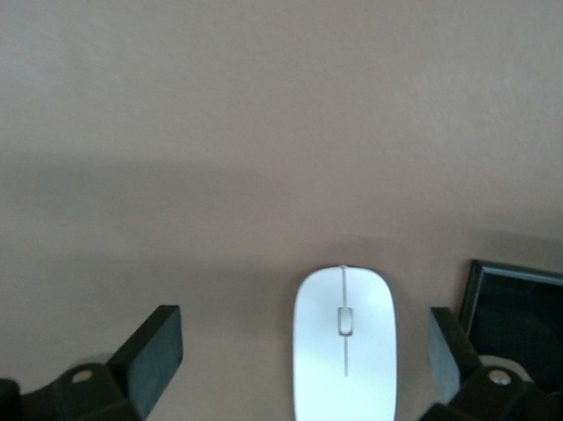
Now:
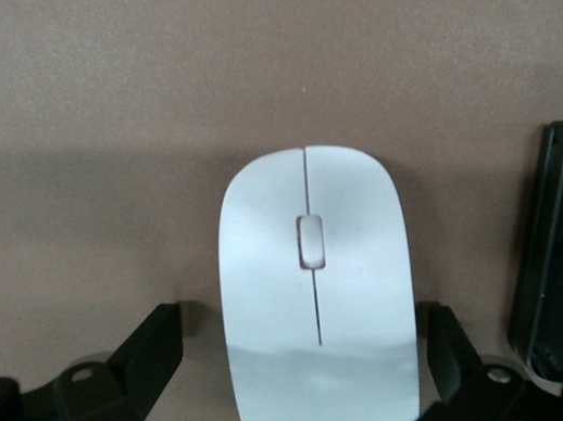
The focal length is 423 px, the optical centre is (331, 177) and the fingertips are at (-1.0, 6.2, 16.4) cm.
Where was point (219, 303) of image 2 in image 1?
[290, 352]
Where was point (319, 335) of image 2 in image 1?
[346, 371]
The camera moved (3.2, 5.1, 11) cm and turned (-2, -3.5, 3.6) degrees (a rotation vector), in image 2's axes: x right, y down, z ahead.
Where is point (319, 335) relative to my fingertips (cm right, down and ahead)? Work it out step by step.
Match in image 1: (346, 371)
Lens distortion: small
Corrected for the turn = (346, 371) rotated by (2, 3.5, -3.6) degrees = (383, 352)
Disparity in x = 383 − 319 = 64 px
Pixels from centre = 383 − 331 = 52 px
Depth = (focal length × move right − pixels from centre × move ahead) ÷ disparity = (423 × 3.2 − 52 × 11) ÷ 64 = (1353.6 − 572) ÷ 64 = 781.6 ÷ 64 = 12.2 cm
Right of the camera = (x − centre x) × depth ÷ focal length = (319 − 331) × 12.2 ÷ 423 = -0.3 cm
Down from the camera = (y − centre y) × depth ÷ focal length = (335 − 177) × 12.2 ÷ 423 = 4.6 cm
From the fingertips = (right, down, depth) − fingertips = (-0.3, 4.6, 12.2) − (-1.0, 6.2, 16.4) = (0.7, -1.6, -4.2) cm
Between the fingers? no
